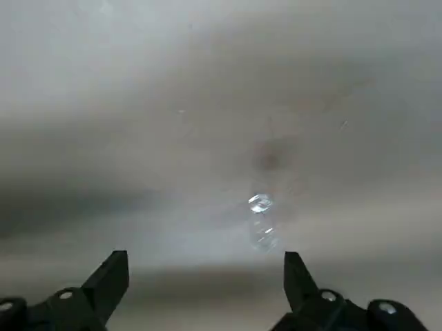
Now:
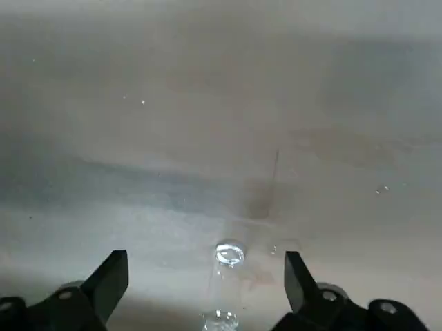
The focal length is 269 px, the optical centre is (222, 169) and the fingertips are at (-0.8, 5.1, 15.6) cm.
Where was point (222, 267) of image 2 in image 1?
[256, 216]
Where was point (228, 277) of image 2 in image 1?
[264, 224]
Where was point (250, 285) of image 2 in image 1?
[282, 226]
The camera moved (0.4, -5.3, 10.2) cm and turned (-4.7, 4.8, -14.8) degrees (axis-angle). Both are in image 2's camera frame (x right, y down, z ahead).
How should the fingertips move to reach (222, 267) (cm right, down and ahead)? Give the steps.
Same point in image 1: (256, 216)
Lens distortion: small
Without the rotation = (256, 216) rotated by (4.7, -4.8, 14.8) degrees = (223, 198)
Shift in y = 198 - 267 = -69 px
Pixels from centre = 198 - 169 = 29 px
Depth = (focal length × move down - pixels from centre × move ahead) / shift = (269 × (-5.3) - 29 × 10.2) / (-69) = (-1425.7 - 295.8) / (-69) = -1721.5 / (-69) = 24.9 cm
Right of the camera = (x - centre x) × depth / focal length = (222 - 222) × 24.9 / 269 = 0.0 cm
Down from the camera = (y - centre y) × depth / focal length = (267 - 169) × 24.9 / 269 = 9.1 cm
Offset = (right, down, depth) - fingertips = (0.0, 9.1, 24.9) - (-0.8, 5.1, 15.6) = (0.8, 4.0, 9.3) cm
Between the fingers? no
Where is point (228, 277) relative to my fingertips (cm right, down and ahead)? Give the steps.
Same point in image 1: (264, 224)
Lens distortion: small
Without the rotation = (264, 224) rotated by (4.7, -4.8, 14.8) degrees = (229, 207)
Shift in y = 207 - 277 = -70 px
Pixels from centre = 207 - 169 = 38 px
Depth = (focal length × move down - pixels from centre × move ahead) / shift = (269 × (-5.3) - 38 × 10.2) / (-70) = (-1425.7 - 387.6) / (-70) = -1813.3 / (-70) = 25.9 cm
Right of the camera = (x - centre x) × depth / focal length = (228 - 222) × 25.9 / 269 = 0.6 cm
Down from the camera = (y - centre y) × depth / focal length = (277 - 169) × 25.9 / 269 = 10.4 cm
Offset = (right, down, depth) - fingertips = (0.6, 10.4, 25.9) - (-0.8, 5.1, 15.6) = (1.4, 5.3, 10.3) cm
Between the fingers? no
